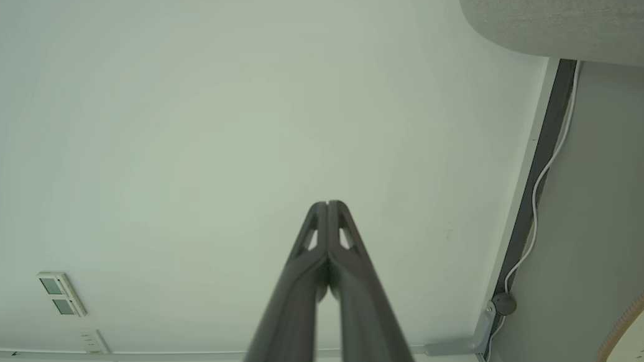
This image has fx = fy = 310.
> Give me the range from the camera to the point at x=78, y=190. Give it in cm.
67.6 cm
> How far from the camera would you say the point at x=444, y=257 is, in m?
0.808 m
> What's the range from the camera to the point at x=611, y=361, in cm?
37.4 cm
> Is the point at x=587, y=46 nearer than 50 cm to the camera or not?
Yes
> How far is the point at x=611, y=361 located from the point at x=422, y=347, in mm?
649 mm
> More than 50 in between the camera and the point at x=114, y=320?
No
